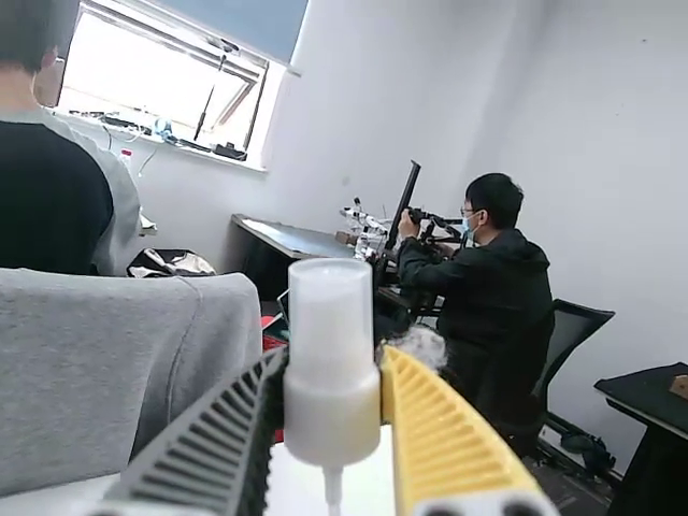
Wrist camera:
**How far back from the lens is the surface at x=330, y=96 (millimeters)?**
approx. 2774 millimeters

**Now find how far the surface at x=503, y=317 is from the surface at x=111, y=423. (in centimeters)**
approx. 140.0 centimeters

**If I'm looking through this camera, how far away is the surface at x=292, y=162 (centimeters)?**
approx. 277.9 centimeters

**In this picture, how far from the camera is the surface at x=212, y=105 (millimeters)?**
approx. 2489 millimeters

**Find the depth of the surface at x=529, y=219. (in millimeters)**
approx. 2795 millimeters

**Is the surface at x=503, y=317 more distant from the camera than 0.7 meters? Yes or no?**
yes

